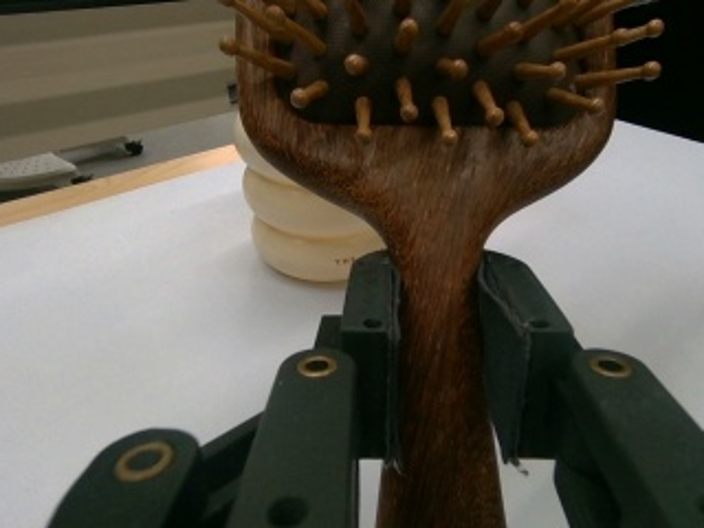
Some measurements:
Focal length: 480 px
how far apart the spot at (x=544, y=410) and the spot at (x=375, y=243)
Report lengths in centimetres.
About 21.8 cm
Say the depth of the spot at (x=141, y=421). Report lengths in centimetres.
About 22.1 cm
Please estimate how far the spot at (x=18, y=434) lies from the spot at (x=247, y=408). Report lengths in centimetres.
About 9.8 cm
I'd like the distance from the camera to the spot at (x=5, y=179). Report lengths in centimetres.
About 163.5 cm
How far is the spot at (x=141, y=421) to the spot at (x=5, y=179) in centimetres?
About 178.4 cm
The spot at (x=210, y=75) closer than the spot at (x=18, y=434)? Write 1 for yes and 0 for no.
0
